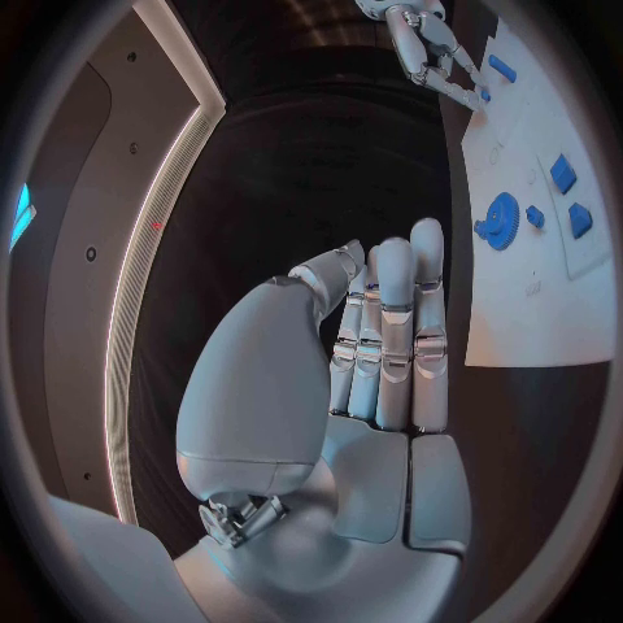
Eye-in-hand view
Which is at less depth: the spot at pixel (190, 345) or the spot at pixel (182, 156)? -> the spot at pixel (190, 345)
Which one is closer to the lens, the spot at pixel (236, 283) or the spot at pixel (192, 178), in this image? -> the spot at pixel (236, 283)
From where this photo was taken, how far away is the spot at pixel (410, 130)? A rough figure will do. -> 60 cm
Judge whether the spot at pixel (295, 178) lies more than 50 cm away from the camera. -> yes
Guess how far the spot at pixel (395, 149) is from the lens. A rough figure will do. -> 61 cm
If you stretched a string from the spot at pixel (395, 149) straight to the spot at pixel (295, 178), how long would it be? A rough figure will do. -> 47 cm
